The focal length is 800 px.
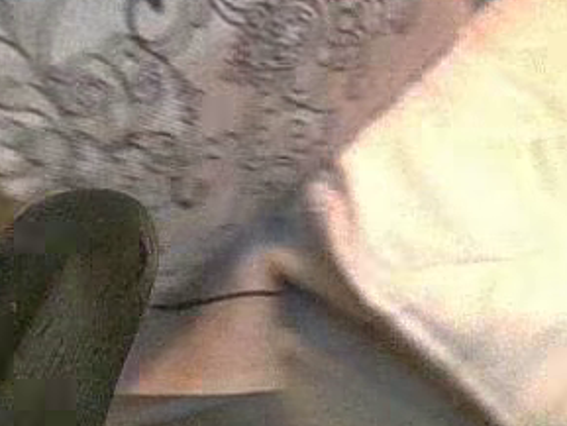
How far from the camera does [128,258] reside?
0.310 ft

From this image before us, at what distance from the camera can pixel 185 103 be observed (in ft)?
0.92

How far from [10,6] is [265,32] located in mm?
95

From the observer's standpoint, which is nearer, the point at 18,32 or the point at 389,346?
the point at 18,32

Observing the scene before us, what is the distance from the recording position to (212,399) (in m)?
0.37

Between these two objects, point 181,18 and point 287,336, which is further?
point 287,336

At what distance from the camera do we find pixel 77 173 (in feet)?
0.88

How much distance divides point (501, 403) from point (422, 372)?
1.39 inches

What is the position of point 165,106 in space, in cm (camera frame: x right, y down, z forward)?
(-4.0, -3.6, 27.3)

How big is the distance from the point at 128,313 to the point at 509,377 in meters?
0.28

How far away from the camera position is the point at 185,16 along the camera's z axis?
0.26 m

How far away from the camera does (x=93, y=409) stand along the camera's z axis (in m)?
0.09

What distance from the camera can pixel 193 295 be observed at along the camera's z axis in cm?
36.6

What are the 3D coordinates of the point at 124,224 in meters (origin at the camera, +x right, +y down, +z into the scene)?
(-0.018, 0.001, 0.093)

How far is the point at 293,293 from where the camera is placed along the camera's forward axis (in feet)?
1.22

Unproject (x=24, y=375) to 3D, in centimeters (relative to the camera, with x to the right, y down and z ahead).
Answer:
(-2.1, 1.3, 6.8)

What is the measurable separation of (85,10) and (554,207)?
0.26 m

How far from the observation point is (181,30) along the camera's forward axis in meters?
0.26

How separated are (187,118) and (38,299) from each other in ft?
0.71
